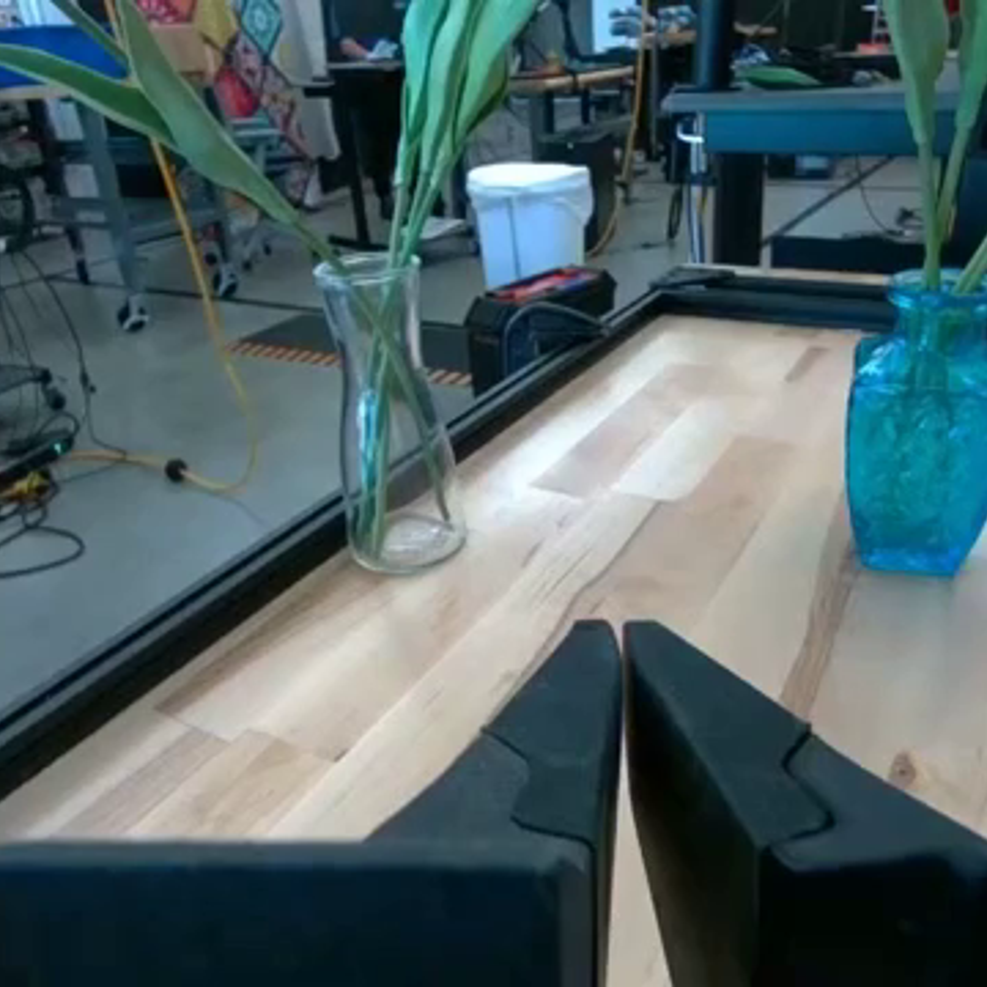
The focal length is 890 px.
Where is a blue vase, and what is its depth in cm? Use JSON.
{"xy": [936, 398], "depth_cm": 35.8}
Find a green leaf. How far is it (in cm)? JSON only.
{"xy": [108, 94], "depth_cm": 28.4}
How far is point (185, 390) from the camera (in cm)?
313.5
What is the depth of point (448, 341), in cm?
323.3
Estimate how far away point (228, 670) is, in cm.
36.3
